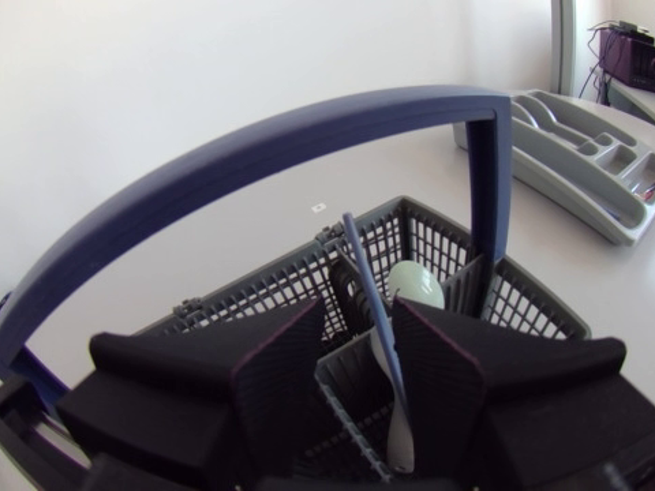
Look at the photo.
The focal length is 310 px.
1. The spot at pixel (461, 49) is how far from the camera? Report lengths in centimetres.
67.3
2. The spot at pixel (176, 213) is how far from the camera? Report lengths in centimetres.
6.5
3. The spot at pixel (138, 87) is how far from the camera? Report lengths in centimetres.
44.5
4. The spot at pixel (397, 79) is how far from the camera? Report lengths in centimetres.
65.9
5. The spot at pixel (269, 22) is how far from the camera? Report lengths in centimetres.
48.0
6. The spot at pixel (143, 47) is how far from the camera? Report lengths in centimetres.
40.6
